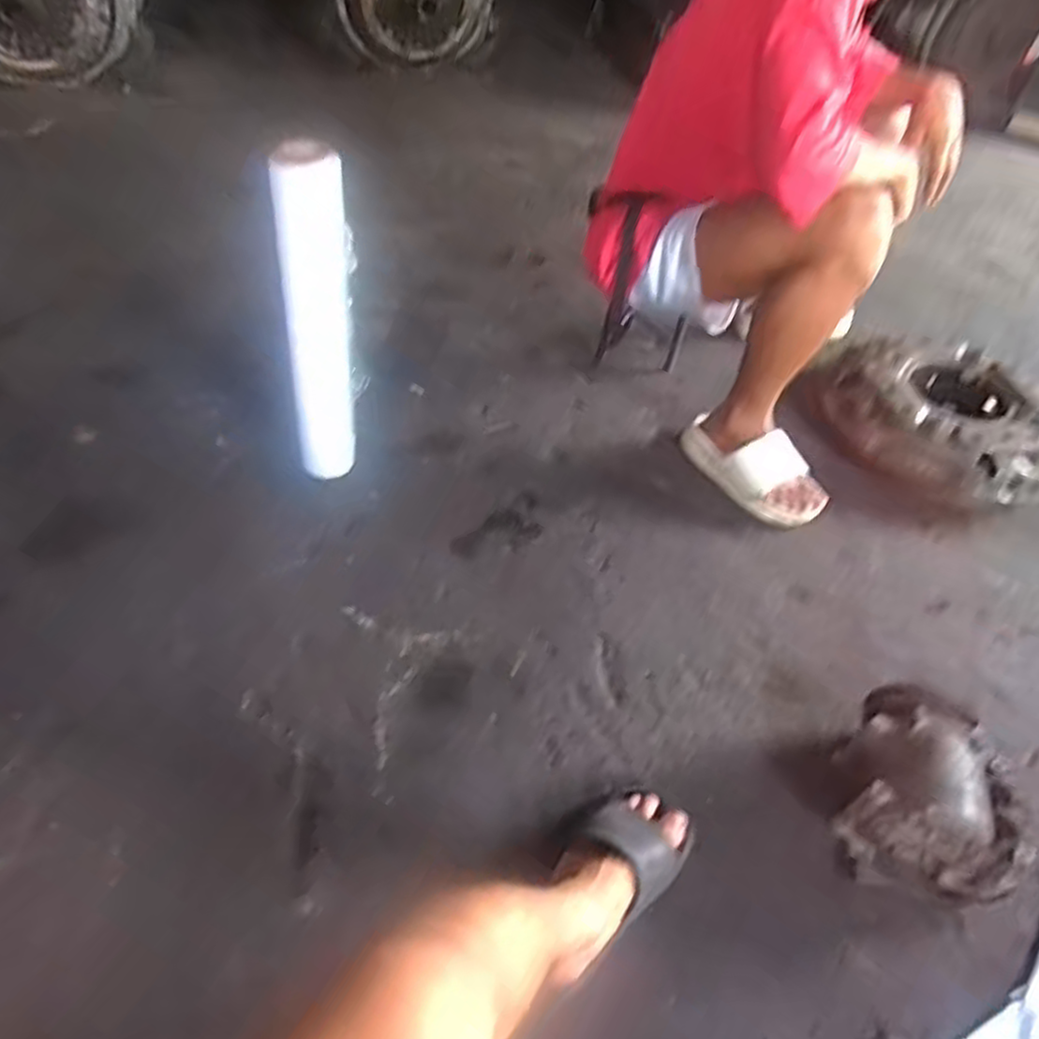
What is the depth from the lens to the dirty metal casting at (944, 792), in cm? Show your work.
Edges: (929, 689), (929, 894)
Real size across the view: about 24.4 cm
Size in the image = 894 - 689 = 205 px
Focal length: about 730 px
Depth = focal length * real size / size in the image = 730 * 24.4 / 205 = 86.9 cm
